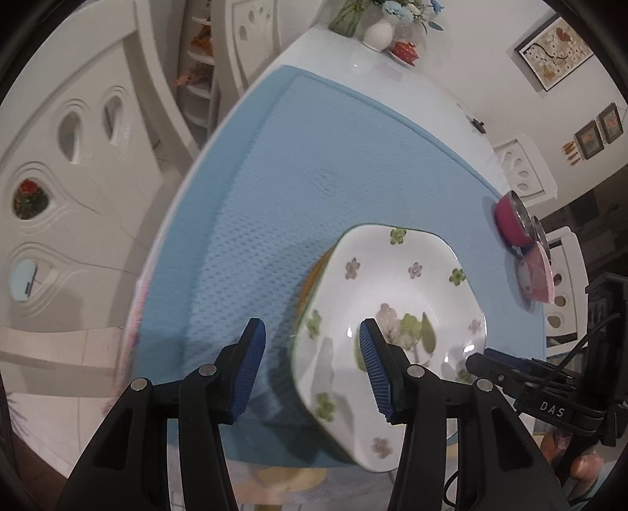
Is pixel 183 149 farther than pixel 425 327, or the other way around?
pixel 183 149

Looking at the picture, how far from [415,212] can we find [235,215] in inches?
7.86

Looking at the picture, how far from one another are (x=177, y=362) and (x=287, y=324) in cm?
7.9

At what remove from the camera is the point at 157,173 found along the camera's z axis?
231mm

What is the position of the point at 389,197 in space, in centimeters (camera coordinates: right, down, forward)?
(8.5, -7.1, 24.8)

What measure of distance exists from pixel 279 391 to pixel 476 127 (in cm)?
100.2

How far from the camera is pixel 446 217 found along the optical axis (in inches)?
11.16

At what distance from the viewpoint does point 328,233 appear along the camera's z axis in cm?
20.1

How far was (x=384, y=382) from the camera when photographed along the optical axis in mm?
76

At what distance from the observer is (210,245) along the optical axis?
0.16 metres

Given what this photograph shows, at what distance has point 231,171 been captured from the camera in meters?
0.18

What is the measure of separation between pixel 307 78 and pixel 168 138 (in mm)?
217

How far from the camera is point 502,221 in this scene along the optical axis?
0.34 metres

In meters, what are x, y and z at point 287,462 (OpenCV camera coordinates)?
(-0.017, 0.139, 0.125)

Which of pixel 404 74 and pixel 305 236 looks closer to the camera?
pixel 305 236

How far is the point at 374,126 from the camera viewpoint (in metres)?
0.29

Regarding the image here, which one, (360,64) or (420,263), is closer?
(420,263)
